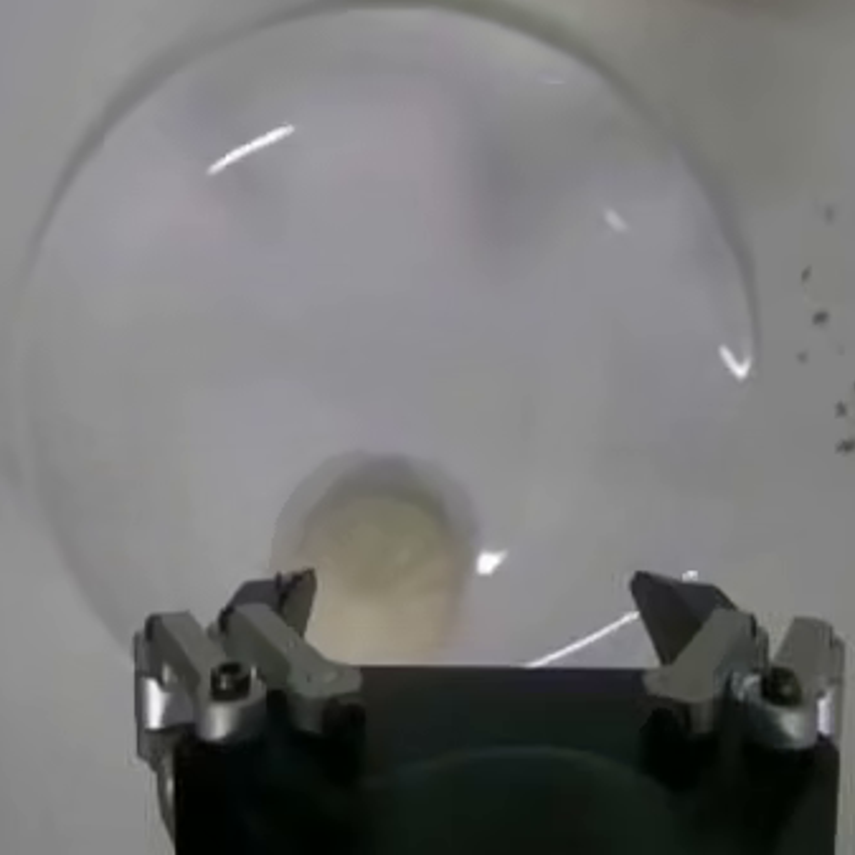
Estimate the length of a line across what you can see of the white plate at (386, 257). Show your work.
Real size ≈ 31.2 cm
Edge pixels: (24, 305), (753, 357)
Size in the image = √((753 - 24)² + (357 - 305)²) = 731 px
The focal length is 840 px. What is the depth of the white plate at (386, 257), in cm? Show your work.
Depth = focal length × real size / size in the image = 840 × 31.2 / 731 = 35.9 cm
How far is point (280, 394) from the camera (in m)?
0.368
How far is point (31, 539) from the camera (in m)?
0.361
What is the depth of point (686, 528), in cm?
38.9
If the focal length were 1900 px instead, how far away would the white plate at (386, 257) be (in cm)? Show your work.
Depth = focal length × real size / size in the image = 1900 × 31.2 / 731 = 81.1 cm
